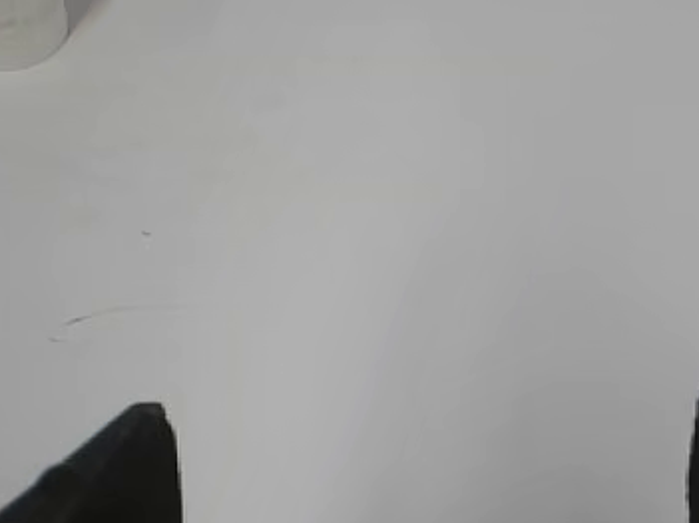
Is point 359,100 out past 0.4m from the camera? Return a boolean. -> True
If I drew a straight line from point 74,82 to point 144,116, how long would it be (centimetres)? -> 4.0cm
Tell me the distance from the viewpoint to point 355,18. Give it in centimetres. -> 51.0cm
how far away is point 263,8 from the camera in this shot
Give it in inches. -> 20.2in
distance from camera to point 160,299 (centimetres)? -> 40.7cm
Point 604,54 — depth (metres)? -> 0.495m
